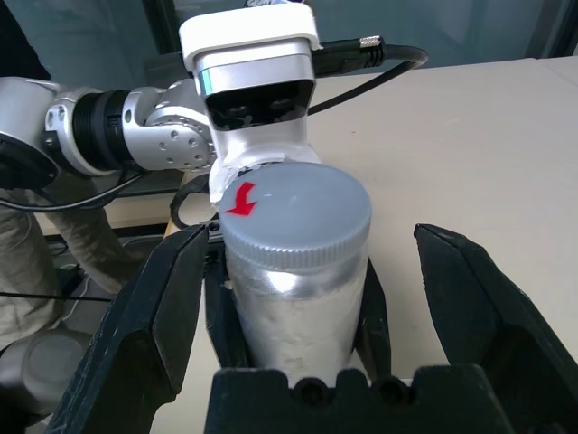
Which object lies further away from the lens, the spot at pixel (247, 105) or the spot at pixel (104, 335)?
The spot at pixel (247, 105)

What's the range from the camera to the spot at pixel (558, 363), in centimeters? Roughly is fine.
7 cm

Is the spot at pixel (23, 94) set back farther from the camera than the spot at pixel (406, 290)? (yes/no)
No

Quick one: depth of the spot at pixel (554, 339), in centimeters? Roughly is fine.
7 cm

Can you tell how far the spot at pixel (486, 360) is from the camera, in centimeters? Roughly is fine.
8 cm

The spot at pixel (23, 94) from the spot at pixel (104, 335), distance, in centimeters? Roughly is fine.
24 cm

